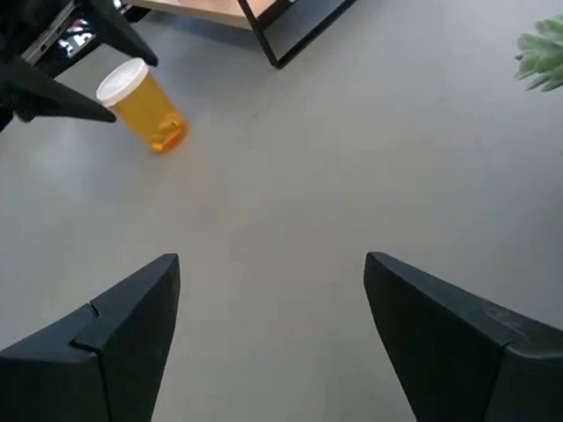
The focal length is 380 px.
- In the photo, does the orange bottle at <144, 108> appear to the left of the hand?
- Yes
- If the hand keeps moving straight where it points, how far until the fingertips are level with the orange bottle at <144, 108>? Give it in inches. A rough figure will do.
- 8 in
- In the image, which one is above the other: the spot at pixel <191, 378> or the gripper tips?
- The gripper tips
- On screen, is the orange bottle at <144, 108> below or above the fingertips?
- Above
